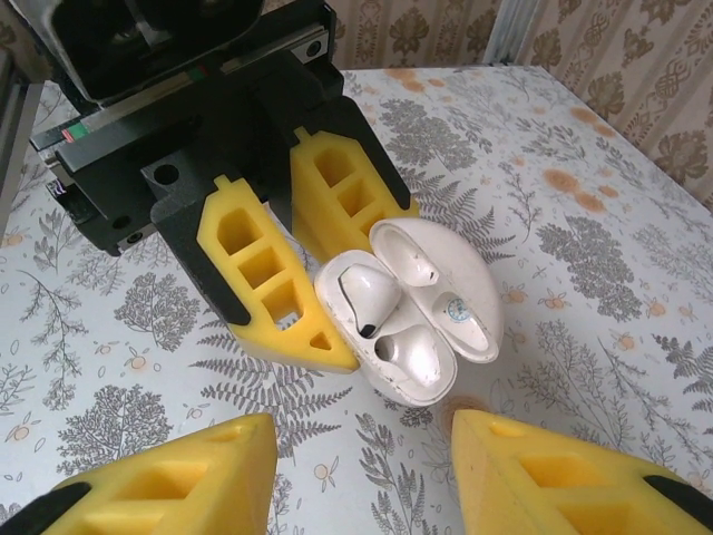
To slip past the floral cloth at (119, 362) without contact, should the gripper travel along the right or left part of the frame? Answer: right
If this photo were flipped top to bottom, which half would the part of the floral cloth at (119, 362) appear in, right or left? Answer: left
